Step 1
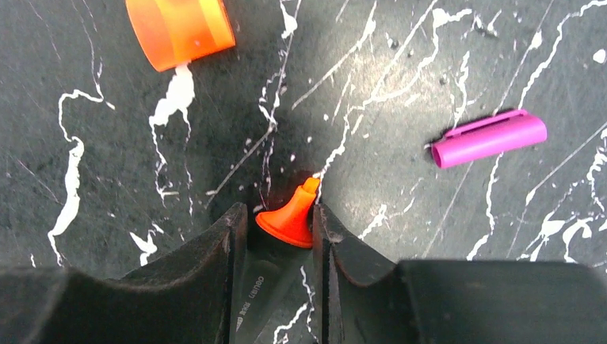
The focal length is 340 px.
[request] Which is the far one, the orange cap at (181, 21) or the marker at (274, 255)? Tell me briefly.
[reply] The marker, I'd say.
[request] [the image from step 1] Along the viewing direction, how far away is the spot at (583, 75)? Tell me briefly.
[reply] Roughly 13.8 centimetres.
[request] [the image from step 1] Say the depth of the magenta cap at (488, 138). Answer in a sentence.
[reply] It's roughly 13.5 centimetres from the lens.
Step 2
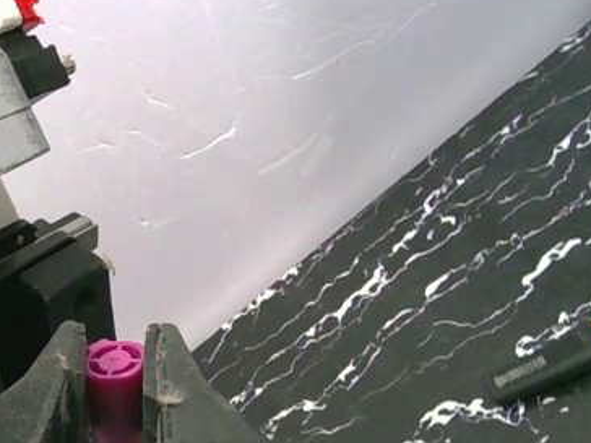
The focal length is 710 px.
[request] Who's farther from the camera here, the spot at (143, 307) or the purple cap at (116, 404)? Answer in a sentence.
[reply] The spot at (143, 307) is farther.
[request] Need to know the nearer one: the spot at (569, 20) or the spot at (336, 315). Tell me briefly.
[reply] Looks like the spot at (336, 315).
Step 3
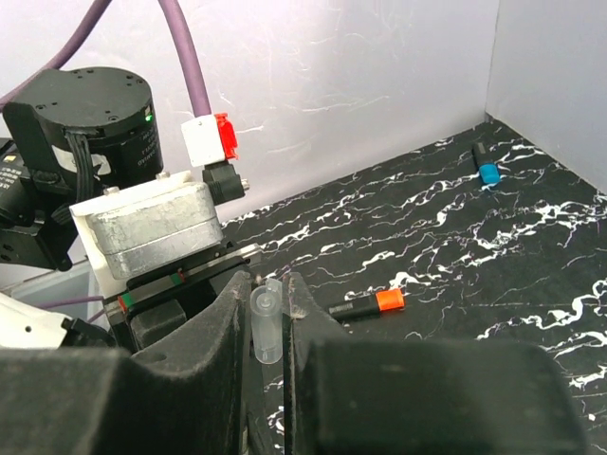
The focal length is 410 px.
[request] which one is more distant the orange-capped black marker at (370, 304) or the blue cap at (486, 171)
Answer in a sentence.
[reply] It's the blue cap.
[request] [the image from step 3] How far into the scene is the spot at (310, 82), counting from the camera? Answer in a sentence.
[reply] Its depth is about 67.3 centimetres.
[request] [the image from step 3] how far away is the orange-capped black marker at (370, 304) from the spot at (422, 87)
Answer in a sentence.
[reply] It's about 42.4 centimetres.
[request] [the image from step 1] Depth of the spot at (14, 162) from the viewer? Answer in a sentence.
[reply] It's roughly 14.4 centimetres from the lens.
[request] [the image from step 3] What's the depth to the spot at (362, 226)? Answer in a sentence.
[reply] That's 68.3 centimetres.
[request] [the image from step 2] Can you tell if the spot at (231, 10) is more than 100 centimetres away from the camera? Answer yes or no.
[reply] No.
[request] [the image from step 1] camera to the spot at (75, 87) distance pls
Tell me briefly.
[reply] Close to 13.6 centimetres.
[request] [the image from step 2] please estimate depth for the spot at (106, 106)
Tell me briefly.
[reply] Around 60.7 centimetres.
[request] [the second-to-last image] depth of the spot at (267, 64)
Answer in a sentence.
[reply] I'd estimate 66.7 centimetres.
